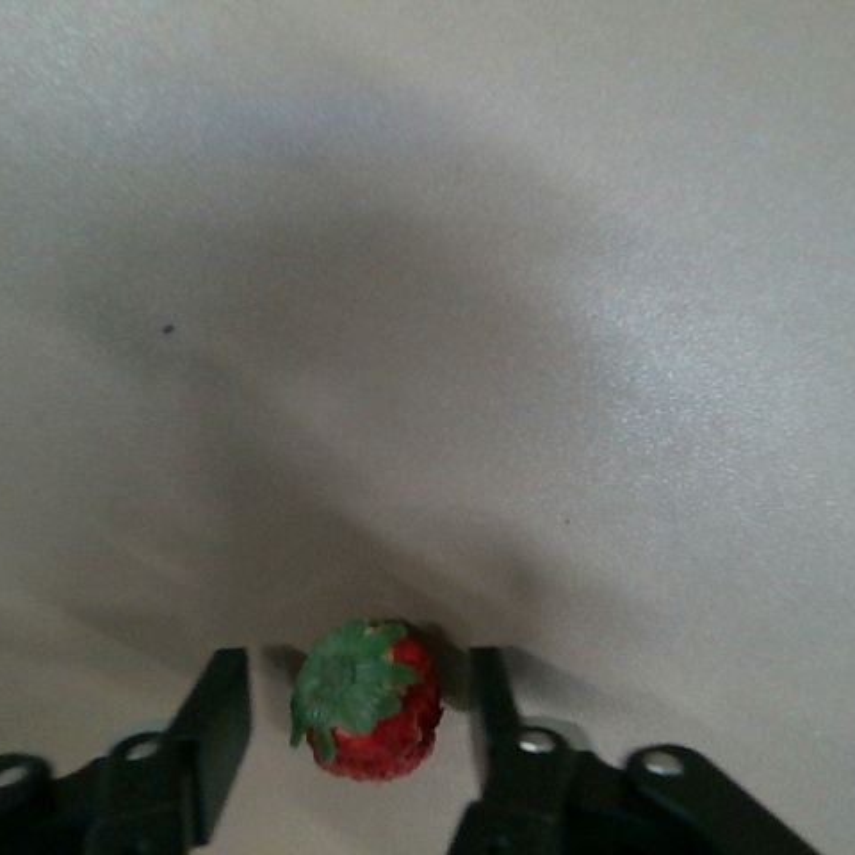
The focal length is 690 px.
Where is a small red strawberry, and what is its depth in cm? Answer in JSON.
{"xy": [366, 695], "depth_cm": 13.6}
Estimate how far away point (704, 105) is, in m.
0.131
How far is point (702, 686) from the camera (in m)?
0.153
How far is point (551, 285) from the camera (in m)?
0.139
